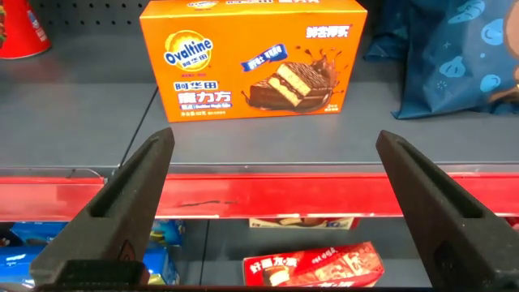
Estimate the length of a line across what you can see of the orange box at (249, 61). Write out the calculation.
True span ≈ 18.6 cm
Edge pixels: (151, 61), (353, 61)
Span in pixels = 353 − 151 = 202 px
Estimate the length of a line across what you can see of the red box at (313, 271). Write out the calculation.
True span ≈ 25.8 cm
Edge pixels: (245, 280), (382, 262)
Span in pixels = √((382 − 245)² + (280 − 262)²) = 138 px
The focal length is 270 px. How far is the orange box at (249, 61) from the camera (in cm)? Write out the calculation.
Distance = focal length × true span / span in pixels = 270 × 18.6 / 202 = 24.9 cm
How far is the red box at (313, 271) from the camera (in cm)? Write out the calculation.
Distance = focal length × true span / span in pixels = 270 × 25.8 / 138 = 50.5 cm
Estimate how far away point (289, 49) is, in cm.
23.6
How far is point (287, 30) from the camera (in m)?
0.223
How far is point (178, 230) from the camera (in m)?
0.597
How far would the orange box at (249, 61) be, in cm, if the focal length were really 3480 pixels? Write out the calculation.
Distance = focal length × true span / span in pixels = 3480 × 18.6 / 202 = 320.4 cm
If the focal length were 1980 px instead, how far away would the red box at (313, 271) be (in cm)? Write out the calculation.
Distance = focal length × true span / span in pixels = 1980 × 25.8 / 138 = 370.2 cm
